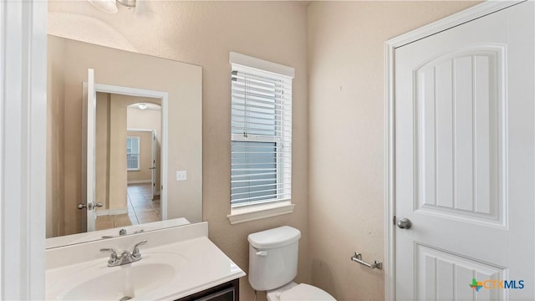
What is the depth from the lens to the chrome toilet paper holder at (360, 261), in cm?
149.6
